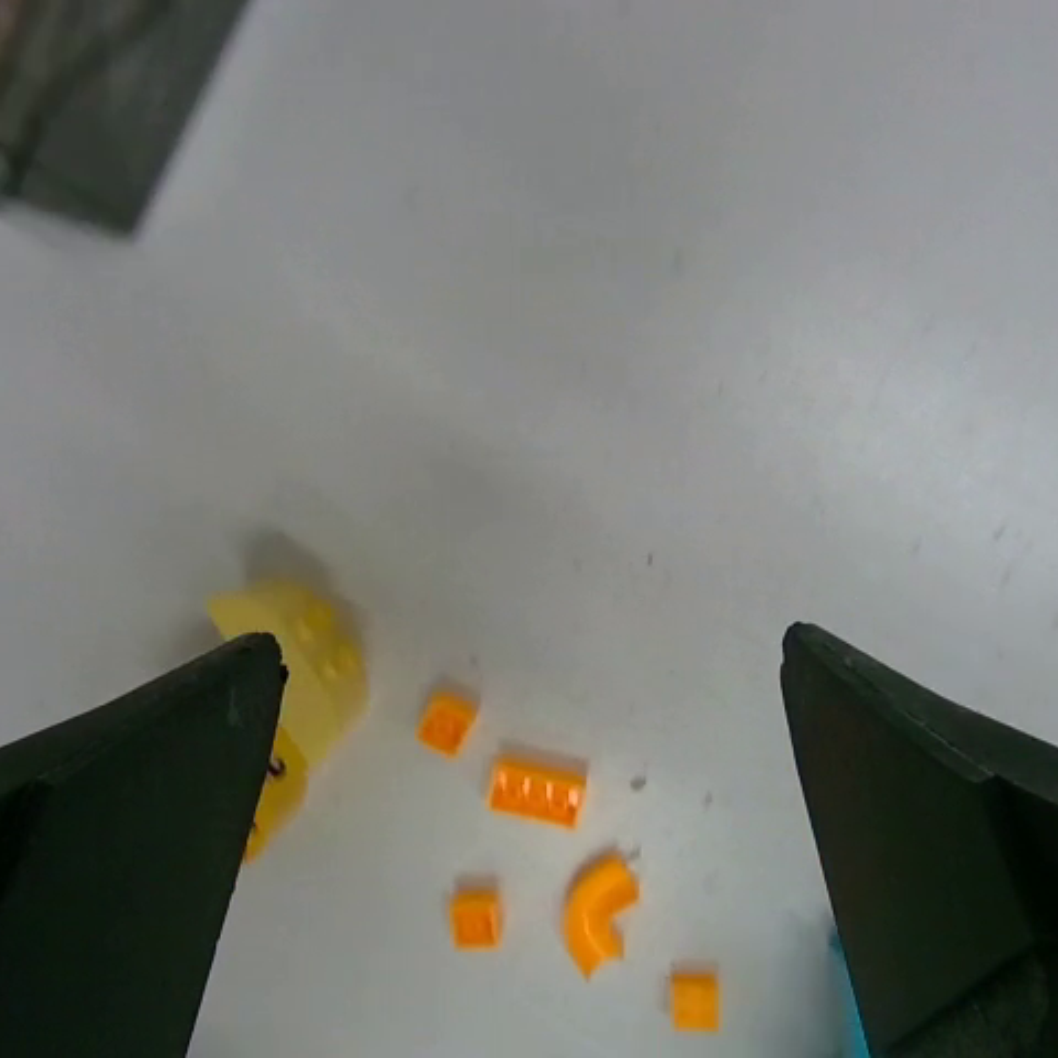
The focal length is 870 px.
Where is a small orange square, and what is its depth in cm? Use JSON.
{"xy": [450, 717], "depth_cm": 29.4}
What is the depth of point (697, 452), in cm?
28.4
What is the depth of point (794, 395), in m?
0.279
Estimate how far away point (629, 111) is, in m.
0.273
